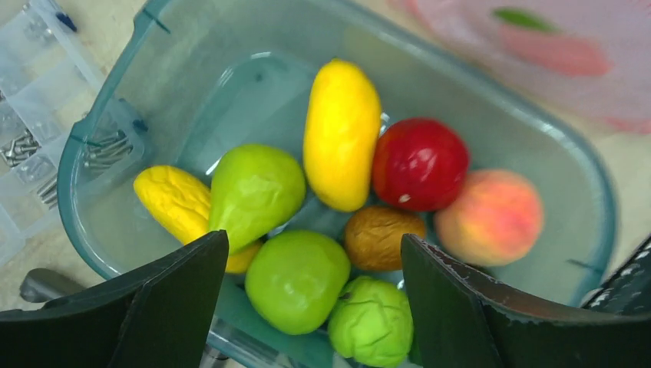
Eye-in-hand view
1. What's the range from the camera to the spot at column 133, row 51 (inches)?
9.0 inches.
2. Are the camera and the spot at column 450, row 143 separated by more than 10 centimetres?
Yes
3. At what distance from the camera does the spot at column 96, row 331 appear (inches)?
It's 2.5 inches away.
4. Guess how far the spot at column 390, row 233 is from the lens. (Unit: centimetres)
The camera is 25.8 centimetres from the spot at column 390, row 233.
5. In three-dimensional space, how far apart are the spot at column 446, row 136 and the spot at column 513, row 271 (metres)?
About 0.141 metres apart.
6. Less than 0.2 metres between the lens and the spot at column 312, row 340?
No
